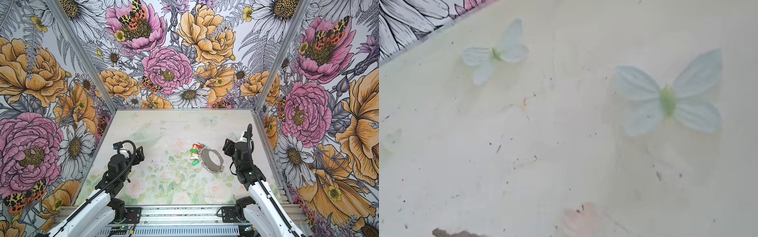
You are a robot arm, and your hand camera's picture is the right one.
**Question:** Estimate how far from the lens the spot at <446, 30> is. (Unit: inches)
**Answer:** 20.5 in

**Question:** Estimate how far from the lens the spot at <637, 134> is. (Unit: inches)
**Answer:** 12.9 in

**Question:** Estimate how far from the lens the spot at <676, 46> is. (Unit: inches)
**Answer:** 14.2 in

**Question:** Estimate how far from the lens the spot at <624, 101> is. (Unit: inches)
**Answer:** 13.7 in

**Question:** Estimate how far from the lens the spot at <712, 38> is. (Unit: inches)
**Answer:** 13.8 in

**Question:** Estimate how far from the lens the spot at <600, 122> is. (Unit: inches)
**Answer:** 13.7 in

